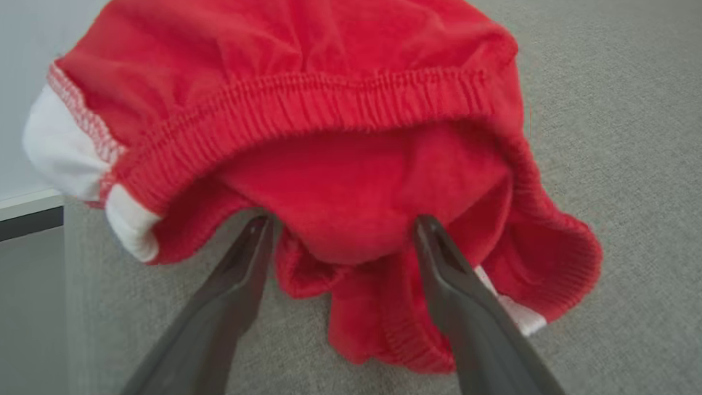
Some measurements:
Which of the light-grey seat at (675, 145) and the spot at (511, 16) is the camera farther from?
the spot at (511, 16)
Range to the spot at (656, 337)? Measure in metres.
~0.110 metres
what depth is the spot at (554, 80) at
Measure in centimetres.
~19.1 centimetres
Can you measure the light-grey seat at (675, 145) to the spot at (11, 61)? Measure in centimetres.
~53.8 centimetres
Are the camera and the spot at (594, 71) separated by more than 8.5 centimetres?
yes
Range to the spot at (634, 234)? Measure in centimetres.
~13.4 centimetres
